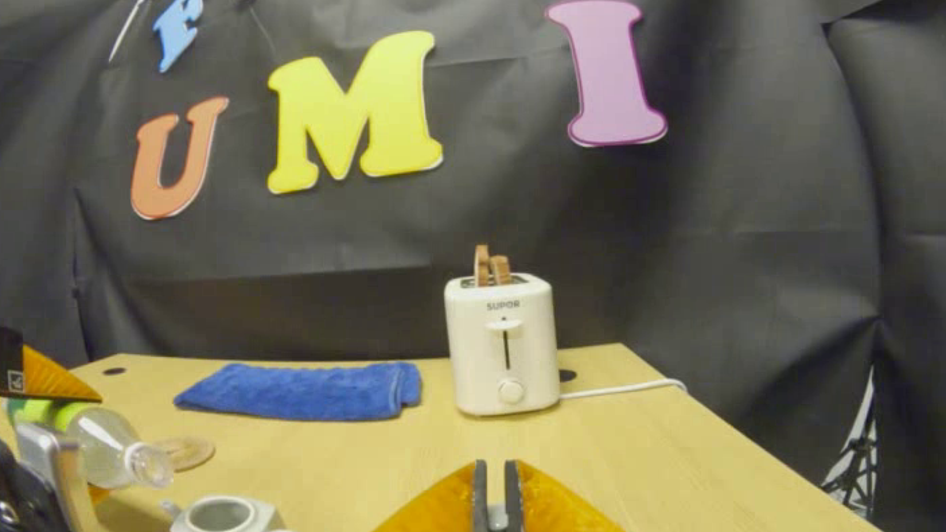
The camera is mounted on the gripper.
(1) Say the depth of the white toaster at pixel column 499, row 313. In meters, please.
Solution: 0.465
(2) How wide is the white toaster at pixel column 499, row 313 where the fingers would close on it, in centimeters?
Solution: 11.9
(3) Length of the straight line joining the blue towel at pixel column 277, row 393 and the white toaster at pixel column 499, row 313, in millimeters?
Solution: 339
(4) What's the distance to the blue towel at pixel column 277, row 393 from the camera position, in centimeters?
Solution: 51.5
